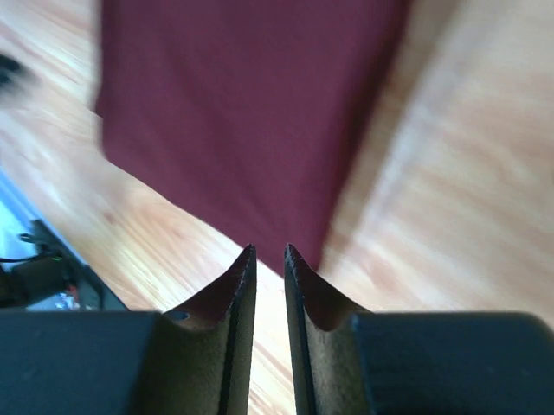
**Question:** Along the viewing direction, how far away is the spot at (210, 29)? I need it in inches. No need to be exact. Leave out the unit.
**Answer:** 9

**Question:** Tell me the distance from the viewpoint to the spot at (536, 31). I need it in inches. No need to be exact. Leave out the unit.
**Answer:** 5

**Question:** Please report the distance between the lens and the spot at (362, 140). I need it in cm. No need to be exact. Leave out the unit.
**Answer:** 19

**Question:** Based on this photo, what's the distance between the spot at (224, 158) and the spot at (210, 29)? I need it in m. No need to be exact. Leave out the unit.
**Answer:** 0.09

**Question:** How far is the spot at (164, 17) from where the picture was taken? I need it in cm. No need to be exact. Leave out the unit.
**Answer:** 24

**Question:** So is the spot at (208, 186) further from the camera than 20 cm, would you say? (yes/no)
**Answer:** yes

